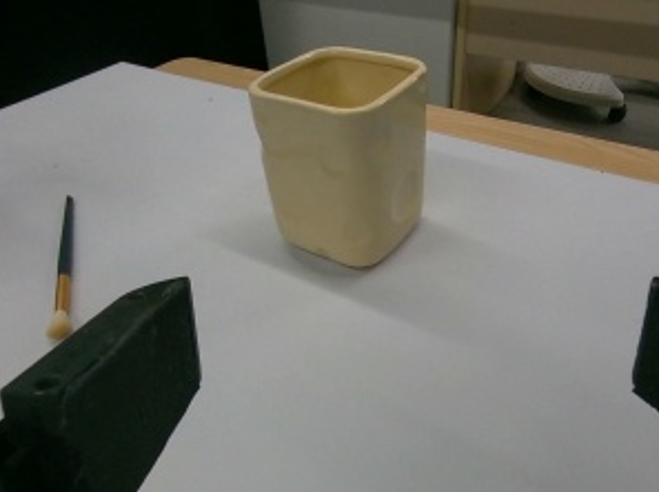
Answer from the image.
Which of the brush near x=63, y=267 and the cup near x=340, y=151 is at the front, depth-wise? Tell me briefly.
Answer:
Looks like the cup.
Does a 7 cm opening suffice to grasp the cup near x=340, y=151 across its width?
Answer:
no
